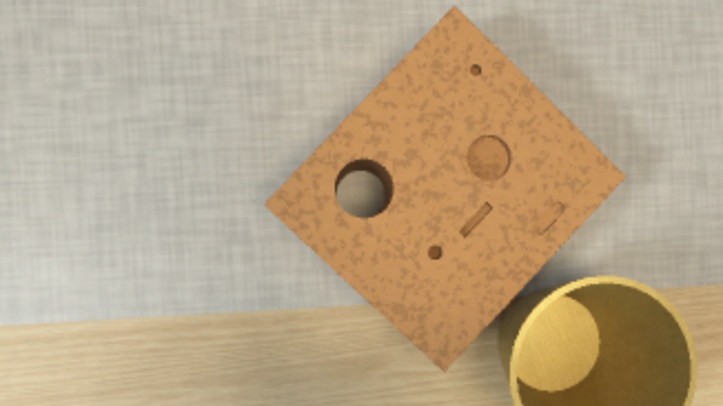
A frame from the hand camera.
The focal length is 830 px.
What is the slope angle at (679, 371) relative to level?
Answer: 81 deg.
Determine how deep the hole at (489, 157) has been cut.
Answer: 9 millimeters.
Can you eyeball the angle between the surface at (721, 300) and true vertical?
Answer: 90 deg.
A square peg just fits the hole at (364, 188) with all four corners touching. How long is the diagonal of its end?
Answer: 26 millimeters.
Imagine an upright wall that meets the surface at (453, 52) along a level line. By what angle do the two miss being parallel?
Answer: 90 deg.
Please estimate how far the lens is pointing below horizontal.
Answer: 88 deg.
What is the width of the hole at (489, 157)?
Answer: 20 millimeters.
